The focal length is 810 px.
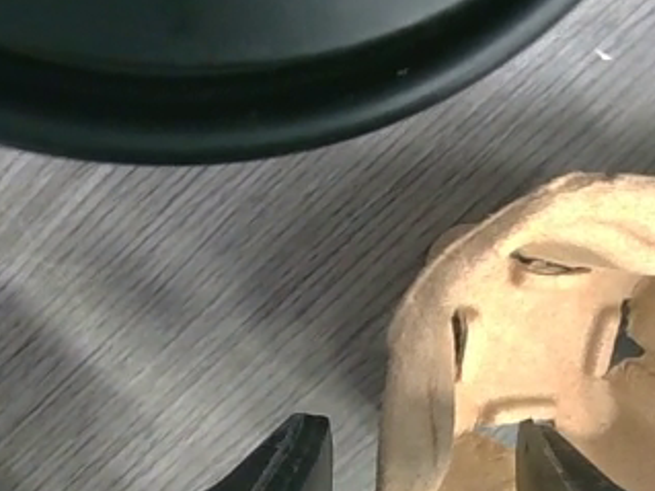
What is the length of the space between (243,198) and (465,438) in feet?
0.256

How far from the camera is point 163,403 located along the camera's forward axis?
17.5cm

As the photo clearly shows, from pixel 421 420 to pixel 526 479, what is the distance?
20mm

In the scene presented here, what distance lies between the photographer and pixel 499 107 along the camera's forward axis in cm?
16.5

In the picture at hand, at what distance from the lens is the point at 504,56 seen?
65 millimetres

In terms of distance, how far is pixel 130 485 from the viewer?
18.1 cm

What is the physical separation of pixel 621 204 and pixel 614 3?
0.184 feet

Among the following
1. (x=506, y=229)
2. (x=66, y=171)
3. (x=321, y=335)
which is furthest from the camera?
(x=321, y=335)

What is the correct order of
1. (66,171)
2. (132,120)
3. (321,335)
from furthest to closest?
1. (321,335)
2. (66,171)
3. (132,120)

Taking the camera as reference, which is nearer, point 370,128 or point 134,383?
point 370,128

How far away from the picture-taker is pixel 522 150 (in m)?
0.170

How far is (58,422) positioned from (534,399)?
10.8 centimetres

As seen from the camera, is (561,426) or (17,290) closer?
(17,290)

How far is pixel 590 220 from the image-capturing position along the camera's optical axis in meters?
0.129

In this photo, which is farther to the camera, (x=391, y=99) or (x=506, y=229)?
(x=506, y=229)

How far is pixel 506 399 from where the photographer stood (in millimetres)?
191

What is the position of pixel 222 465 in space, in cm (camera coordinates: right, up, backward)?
(-2.4, -5.0, -18.4)

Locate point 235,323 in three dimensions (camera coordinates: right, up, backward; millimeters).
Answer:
(-19, -17, -172)

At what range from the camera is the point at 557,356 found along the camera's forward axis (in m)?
0.190

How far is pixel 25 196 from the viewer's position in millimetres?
154

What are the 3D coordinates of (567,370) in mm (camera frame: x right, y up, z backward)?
(59, -31, -192)

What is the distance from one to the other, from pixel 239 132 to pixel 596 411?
6.27 inches

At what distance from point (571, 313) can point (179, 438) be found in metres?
0.094
